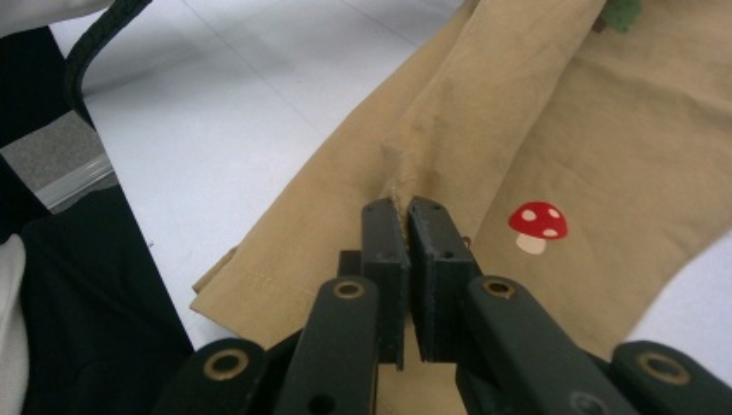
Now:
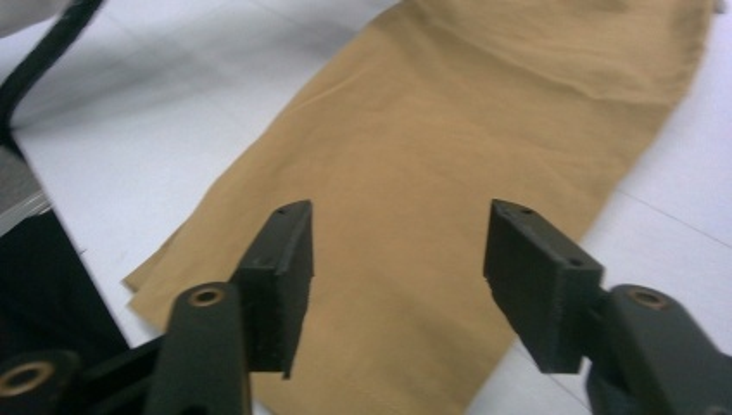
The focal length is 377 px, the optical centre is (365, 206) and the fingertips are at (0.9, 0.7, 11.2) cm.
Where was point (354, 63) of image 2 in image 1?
[435, 56]
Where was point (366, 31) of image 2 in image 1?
[453, 18]
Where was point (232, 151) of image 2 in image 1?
[301, 153]
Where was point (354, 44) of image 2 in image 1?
[437, 35]
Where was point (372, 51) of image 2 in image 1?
[456, 39]
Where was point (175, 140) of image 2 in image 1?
[244, 134]
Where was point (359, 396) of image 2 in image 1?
out of view
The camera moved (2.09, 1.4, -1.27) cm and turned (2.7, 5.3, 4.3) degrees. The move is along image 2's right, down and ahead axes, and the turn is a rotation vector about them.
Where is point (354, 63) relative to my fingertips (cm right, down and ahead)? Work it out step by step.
In image 1: (435, 56)
Lens distortion: small
Without the rotation = (435, 56) rotated by (-2.7, -5.3, -4.3) degrees = (388, 74)
Parallax in x = 388 − 354 = 34 px
Pixels from centre = 388 − 365 = 23 px
Depth = (focal length × move right − pixels from centre × move ahead) / parallax = (377 × 2.09 − 23 × (-1.27)) / 34 = (787.93 − (-29.21)) / 34 = 817.14 / 34 = 24.0 cm
Right of the camera = (x − centre x) × depth / focal length = (354 − 365) × 24.0 / 377 = -0.7 cm
Down from the camera = (y − centre y) × depth / focal length = (63 − 206) × 24.0 / 377 = -9.1 cm
Offset = (right, down, depth) − fingertips = (-0.7, -9.1, 24.0) − (0.9, 0.7, 11.2) = (-1.6, -9.8, 12.8) cm
Is that point where the fingertips would close? no
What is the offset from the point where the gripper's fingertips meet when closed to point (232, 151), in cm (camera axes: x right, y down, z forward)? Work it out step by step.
In image 1: (301, 153)
Lens distortion: small
Without the rotation = (301, 153) rotated by (-2.7, -5.3, -4.3) degrees = (262, 176)
Parallax in x = 262 − 232 = 30 px
Pixels from centre = 262 − 365 = -103 px
Depth = (focal length × move right − pixels from centre × move ahead) / parallax = (377 × 2.09 − (-103) × (-1.27)) / 30 = (787.93 − 130.81) / 30 = 657.12 / 30 = 21.9 cm
Right of the camera = (x − centre x) × depth / focal length = (232 − 365) × 21.9 / 377 = -7.7 cm
Down from the camera = (y − centre y) × depth / focal length = (151 − 206) × 21.9 / 377 = -3.2 cm
Offset = (right, down, depth) − fingertips = (-7.7, -3.2, 21.9) − (0.9, 0.7, 11.2) = (-8.6, -3.9, 10.7) cm
Is that point where the fingertips would close? no
